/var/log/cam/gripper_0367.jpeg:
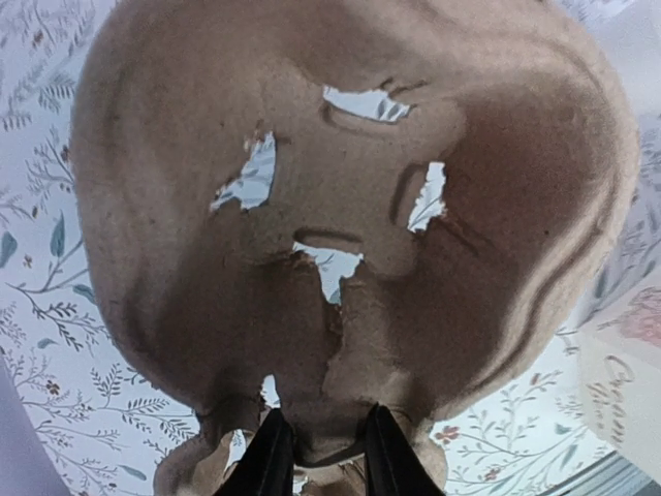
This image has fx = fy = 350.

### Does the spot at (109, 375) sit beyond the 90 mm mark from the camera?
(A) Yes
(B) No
(A) Yes

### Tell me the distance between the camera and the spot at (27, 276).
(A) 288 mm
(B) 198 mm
(B) 198 mm

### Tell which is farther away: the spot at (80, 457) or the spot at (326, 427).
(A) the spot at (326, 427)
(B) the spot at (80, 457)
(B) the spot at (80, 457)

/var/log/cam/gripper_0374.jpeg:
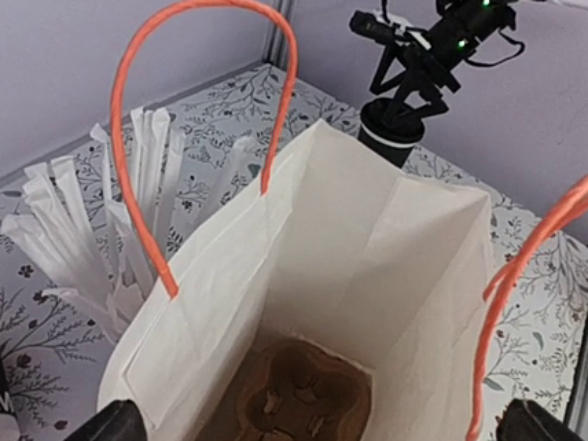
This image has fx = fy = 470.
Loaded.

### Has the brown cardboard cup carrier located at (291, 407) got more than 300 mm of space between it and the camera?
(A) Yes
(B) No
(A) Yes

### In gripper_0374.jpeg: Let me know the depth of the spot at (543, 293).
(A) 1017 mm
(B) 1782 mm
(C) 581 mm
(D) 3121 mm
(C) 581 mm

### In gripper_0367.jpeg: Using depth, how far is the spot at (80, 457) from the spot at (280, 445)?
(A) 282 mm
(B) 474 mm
(A) 282 mm

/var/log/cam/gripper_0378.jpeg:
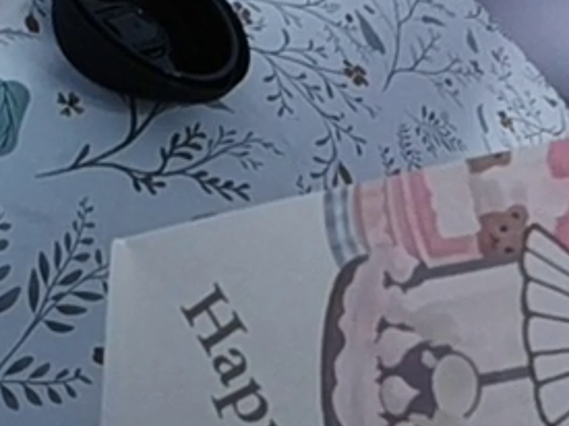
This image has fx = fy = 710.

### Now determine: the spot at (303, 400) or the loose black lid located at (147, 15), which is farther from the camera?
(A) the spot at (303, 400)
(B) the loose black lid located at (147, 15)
(B) the loose black lid located at (147, 15)

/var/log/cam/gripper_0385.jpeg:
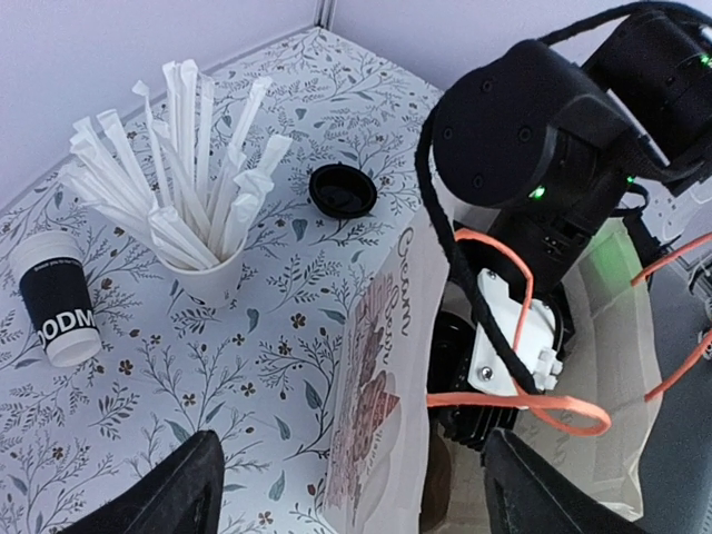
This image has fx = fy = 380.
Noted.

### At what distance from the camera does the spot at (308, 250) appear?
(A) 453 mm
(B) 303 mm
(A) 453 mm

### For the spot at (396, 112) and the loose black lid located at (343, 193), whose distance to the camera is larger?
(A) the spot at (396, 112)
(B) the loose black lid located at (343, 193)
(A) the spot at (396, 112)

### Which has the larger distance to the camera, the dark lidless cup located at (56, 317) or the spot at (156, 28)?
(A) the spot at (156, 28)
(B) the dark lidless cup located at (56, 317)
(A) the spot at (156, 28)

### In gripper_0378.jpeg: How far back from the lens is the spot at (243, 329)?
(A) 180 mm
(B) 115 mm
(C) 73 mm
(B) 115 mm

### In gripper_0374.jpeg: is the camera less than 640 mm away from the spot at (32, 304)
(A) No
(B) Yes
(B) Yes

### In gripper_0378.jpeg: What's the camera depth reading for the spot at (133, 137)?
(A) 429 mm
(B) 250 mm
(B) 250 mm

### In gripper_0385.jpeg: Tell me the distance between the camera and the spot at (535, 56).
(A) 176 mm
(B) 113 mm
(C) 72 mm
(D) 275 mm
(B) 113 mm

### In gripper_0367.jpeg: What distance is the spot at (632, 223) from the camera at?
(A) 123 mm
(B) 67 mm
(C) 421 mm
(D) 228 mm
(D) 228 mm

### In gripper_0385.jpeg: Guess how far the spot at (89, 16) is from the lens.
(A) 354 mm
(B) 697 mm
(A) 354 mm

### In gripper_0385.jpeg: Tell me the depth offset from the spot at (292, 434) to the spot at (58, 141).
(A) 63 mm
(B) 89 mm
(B) 89 mm

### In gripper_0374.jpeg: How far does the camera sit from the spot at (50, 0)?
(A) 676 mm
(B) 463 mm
(B) 463 mm

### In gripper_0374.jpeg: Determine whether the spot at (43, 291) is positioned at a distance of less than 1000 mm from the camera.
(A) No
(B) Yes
(B) Yes

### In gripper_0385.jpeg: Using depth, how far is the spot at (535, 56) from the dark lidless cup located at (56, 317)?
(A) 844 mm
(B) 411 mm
(B) 411 mm

